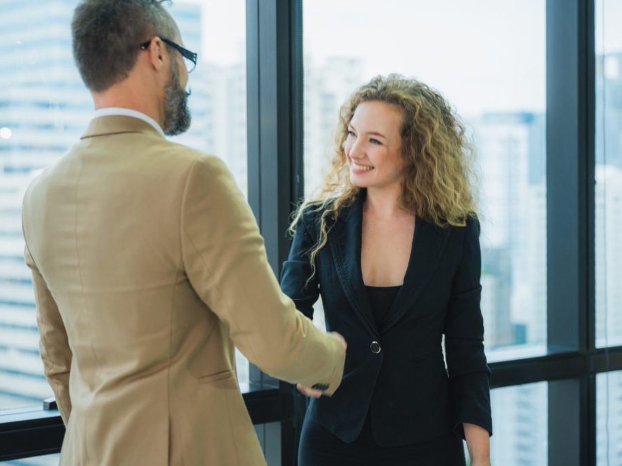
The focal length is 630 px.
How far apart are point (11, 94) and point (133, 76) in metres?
1.09

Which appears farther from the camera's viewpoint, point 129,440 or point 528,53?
point 528,53

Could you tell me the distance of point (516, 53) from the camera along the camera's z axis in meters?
2.90

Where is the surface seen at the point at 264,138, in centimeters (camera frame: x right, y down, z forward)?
(-18, -36, 241)

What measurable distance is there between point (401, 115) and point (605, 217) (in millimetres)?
1473

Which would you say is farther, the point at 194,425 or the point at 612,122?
the point at 612,122

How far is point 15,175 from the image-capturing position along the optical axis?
2.05 metres

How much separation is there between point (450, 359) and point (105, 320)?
102cm

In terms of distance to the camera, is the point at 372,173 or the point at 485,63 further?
the point at 485,63

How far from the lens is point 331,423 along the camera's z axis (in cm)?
172

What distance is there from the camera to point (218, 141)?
242cm

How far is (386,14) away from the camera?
103 inches

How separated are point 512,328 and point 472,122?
3.17 feet

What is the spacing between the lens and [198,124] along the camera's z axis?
238cm

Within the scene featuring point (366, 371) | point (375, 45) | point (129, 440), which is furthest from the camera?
point (375, 45)

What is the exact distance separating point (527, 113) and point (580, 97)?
23cm

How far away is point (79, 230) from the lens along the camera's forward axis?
1.15 m

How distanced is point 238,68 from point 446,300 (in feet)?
4.11

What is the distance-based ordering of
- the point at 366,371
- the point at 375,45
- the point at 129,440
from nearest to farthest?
the point at 129,440 → the point at 366,371 → the point at 375,45

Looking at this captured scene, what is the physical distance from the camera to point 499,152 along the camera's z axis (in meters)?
2.88

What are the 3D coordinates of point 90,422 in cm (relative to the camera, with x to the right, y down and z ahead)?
(-42, 36, 120)

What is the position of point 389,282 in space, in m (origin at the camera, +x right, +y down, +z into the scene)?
(0.22, 0.14, 1.78)

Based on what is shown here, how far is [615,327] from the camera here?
292 centimetres
